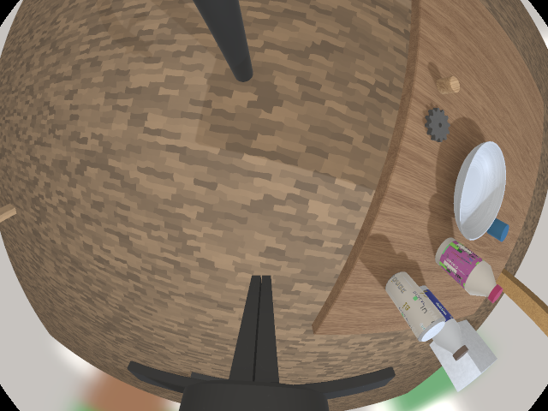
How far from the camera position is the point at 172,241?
108.7 cm

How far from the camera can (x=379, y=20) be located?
0.701 m

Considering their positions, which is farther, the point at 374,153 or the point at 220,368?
the point at 220,368

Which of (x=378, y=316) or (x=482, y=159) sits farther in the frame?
(x=378, y=316)

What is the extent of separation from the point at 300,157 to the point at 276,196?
0.224 meters

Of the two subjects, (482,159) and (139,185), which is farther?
(139,185)

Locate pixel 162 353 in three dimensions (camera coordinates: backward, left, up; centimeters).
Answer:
(-152.4, 118.2, -156.2)

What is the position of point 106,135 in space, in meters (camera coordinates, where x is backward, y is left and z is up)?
(-0.858, 0.979, 0.408)

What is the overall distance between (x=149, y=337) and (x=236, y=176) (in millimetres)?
1822

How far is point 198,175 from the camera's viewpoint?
97.0 centimetres

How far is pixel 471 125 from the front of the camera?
0.227 metres

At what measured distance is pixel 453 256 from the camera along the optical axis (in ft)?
0.863

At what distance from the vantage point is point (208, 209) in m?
1.031

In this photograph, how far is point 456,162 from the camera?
0.250 metres

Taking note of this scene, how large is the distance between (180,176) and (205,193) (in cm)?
16.5

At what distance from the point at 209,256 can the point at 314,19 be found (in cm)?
144.0

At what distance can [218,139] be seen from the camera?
3.016 ft
